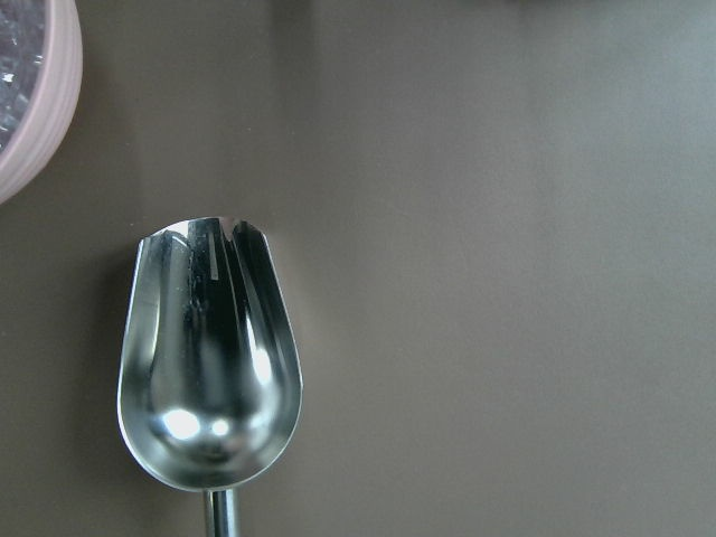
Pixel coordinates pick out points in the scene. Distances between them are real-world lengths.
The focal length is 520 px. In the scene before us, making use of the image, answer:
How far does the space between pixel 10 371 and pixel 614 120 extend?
1.298 ft

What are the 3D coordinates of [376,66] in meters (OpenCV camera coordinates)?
(0.010, -0.120, 0.309)

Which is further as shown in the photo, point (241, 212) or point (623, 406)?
point (623, 406)

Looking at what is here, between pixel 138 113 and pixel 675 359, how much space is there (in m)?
0.364

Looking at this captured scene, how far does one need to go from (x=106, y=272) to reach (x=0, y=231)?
6.5 centimetres

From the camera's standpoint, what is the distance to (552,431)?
0.327 meters

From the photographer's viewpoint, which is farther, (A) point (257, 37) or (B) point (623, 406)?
(B) point (623, 406)

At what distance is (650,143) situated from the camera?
32.2cm

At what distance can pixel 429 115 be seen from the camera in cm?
31.3

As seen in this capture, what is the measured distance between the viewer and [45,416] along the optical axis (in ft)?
1.009

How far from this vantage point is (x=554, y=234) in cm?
32.1

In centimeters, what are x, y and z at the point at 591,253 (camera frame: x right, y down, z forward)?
(14.5, -0.8, 32.3)

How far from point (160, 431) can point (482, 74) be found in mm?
278

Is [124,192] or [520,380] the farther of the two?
[520,380]

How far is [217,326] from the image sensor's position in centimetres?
29.3

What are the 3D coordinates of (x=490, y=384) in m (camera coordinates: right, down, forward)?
(0.082, 0.073, 0.324)

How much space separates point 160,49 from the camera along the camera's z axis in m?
0.302

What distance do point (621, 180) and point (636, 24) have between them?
9.6 centimetres

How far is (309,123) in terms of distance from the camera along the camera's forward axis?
0.309 meters

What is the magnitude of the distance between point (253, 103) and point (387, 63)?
0.274 ft

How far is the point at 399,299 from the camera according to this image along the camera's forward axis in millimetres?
318
